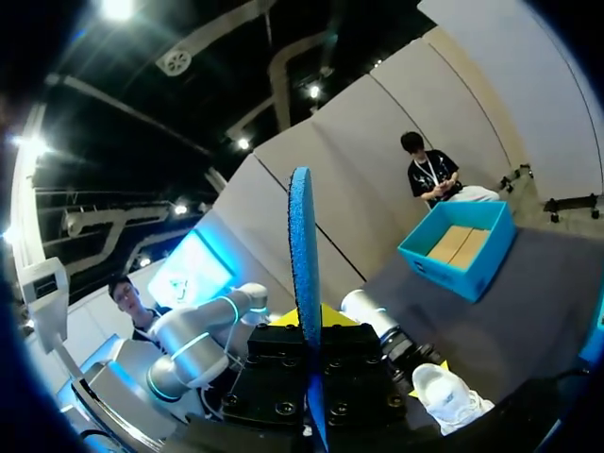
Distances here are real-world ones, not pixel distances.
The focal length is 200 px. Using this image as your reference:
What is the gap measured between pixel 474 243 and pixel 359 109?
65.51 inches

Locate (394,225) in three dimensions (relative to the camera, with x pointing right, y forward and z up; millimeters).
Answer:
(834, 1965, 74)

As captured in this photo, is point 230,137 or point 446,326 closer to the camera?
point 446,326

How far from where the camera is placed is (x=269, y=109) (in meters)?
4.585

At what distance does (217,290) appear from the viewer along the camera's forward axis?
181.2 centimetres

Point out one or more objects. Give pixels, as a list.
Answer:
- insole [302, 274]

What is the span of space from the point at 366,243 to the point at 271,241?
910 mm

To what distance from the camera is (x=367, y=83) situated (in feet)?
5.051

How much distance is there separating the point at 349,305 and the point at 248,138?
5767 mm

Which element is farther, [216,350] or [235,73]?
[235,73]

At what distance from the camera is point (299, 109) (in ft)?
16.480

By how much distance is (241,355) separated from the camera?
80.27 inches

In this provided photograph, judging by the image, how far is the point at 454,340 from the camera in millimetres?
383

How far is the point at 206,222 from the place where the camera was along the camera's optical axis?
190.6cm

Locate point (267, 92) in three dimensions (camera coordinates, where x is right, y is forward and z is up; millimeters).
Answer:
(-1220, 4078, 3596)

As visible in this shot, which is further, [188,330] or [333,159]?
[333,159]

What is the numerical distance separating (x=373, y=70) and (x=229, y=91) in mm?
3513

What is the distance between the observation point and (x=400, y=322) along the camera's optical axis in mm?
601
